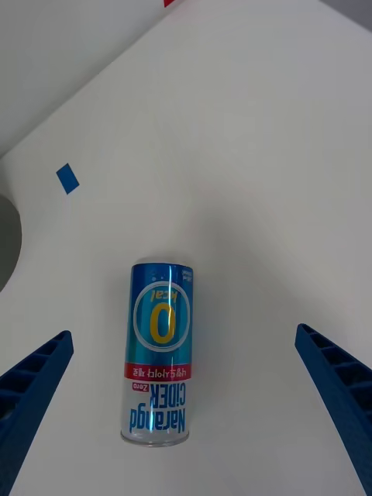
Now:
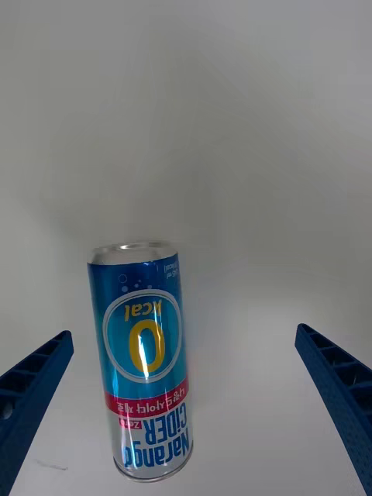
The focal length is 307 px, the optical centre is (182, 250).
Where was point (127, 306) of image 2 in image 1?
[153, 291]
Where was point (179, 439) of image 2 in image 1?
[176, 413]
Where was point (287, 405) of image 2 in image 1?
[274, 414]
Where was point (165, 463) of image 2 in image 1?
[162, 429]
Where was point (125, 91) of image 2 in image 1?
[172, 176]
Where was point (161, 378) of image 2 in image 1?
[170, 351]
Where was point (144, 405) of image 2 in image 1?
[153, 371]
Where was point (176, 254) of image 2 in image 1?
[191, 268]
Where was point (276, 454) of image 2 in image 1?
[265, 469]
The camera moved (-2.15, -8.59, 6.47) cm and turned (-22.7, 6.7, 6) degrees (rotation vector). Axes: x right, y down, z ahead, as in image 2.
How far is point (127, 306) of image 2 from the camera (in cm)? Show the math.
In image 1: (153, 291)
Lens distortion: small
Corrected for the turn = (153, 291) rotated by (22.7, -6.7, -6) degrees = (113, 172)
Parallax in y = 172 - 306 = -134 px
Pixels from centre = 172 - 250 = -78 px
Depth = (focal length * move down - pixels from centre * move ahead) / parallax = (307 * (-8.59) - (-78) * 6.47) / (-134) = (-2637.13 - (-504.66)) / (-134) = -2132.47 / (-134) = 15.9 cm
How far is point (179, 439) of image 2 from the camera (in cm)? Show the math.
In image 1: (176, 413)
Lens distortion: small
Corrected for the turn = (176, 413) rotated by (22.7, -6.7, -6) degrees = (152, 280)
Parallax in y = 280 - 439 = -159 px
Pixels from centre = 280 - 250 = 30 px
Depth = (focal length * move down - pixels from centre * move ahead) / parallax = (307 * (-8.59) - 30 * 6.47) / (-159) = (-2637.13 - 194.1) / (-159) = -2831.23 / (-159) = 17.8 cm
